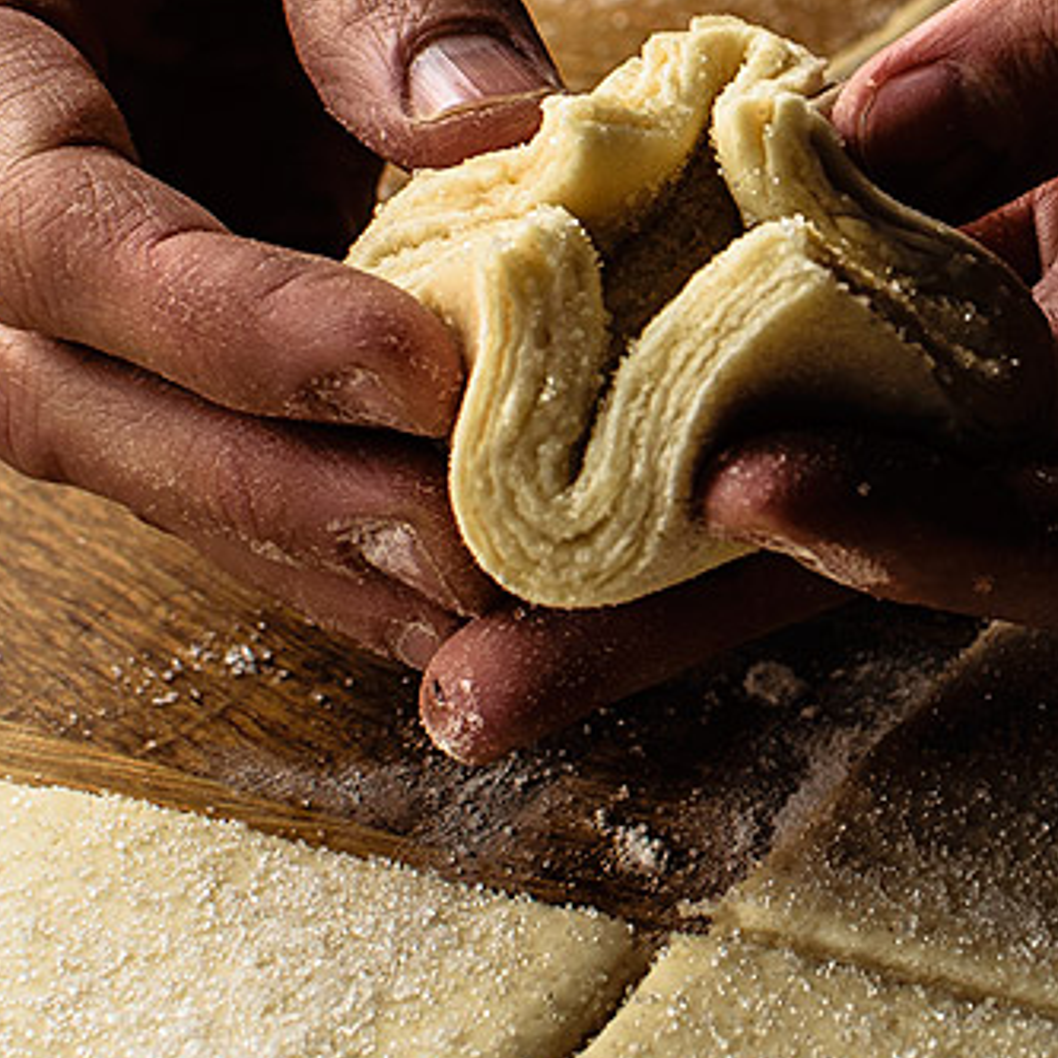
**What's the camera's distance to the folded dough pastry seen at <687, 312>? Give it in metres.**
approx. 0.573 m

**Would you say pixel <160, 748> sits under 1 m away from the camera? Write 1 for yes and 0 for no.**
1

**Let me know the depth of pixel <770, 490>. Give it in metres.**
approx. 0.561 m

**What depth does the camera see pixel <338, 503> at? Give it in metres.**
approx. 0.593 m

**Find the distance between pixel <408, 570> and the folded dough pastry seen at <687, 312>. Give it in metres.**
approx. 0.052 m

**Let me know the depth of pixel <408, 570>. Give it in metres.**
approx. 0.596 m

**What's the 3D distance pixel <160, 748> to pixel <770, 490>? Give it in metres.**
approx. 0.109 m

